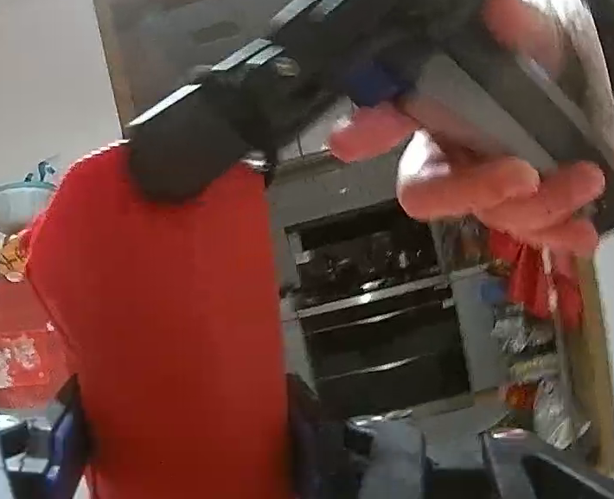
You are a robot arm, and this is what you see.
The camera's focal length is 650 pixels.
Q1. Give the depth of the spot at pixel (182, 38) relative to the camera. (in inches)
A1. 123.2 inches

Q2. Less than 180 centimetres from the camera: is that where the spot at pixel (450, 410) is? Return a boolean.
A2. false

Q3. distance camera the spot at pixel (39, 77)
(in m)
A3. 2.286 metres

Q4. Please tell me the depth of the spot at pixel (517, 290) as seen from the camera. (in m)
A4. 2.320 metres

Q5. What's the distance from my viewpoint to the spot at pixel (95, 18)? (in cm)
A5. 231.2 centimetres

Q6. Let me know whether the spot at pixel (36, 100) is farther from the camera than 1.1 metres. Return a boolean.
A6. true

